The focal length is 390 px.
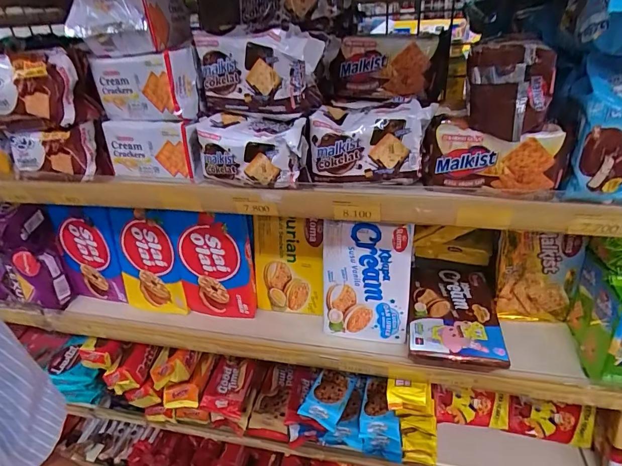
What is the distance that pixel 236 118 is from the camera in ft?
1.547

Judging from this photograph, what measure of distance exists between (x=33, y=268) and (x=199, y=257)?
28.3 cm

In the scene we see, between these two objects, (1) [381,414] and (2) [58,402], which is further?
(1) [381,414]

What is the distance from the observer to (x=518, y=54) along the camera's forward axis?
1.079 feet

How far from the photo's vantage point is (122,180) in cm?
50.5

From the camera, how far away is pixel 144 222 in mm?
623

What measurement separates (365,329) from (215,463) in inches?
21.63

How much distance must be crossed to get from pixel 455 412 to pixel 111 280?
674 millimetres

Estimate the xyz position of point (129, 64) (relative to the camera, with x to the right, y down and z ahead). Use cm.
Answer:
(-20.9, -19.4, 44.9)

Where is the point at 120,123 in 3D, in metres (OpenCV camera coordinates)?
(-0.236, -0.136, 0.483)

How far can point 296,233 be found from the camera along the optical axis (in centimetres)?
60.6

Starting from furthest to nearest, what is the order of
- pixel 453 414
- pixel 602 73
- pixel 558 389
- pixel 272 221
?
pixel 453 414
pixel 272 221
pixel 558 389
pixel 602 73

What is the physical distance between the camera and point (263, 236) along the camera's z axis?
62.0 cm

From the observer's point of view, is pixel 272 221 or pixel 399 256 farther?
pixel 272 221

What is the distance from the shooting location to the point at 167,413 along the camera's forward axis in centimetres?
74.4

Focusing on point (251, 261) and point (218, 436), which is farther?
point (218, 436)

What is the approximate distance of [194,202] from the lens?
48.0 centimetres

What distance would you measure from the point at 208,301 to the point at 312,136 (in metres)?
0.352

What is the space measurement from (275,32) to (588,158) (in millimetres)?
330

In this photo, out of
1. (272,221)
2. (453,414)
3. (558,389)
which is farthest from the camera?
(453,414)

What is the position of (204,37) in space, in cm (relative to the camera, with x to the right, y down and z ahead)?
(-12.2, -22.3, 44.6)

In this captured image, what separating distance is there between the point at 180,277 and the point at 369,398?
37.3cm

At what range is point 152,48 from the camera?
44.1 centimetres
